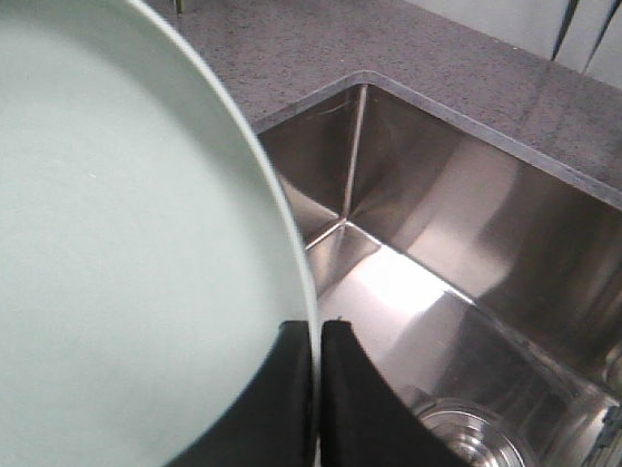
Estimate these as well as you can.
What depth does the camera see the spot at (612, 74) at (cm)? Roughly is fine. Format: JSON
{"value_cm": 57}

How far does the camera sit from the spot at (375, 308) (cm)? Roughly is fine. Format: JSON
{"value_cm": 60}

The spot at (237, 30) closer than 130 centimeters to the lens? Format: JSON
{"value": true}

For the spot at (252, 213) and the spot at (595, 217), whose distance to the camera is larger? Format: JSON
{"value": "spot at (595, 217)"}

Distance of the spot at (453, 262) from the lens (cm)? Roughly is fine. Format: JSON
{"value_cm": 61}

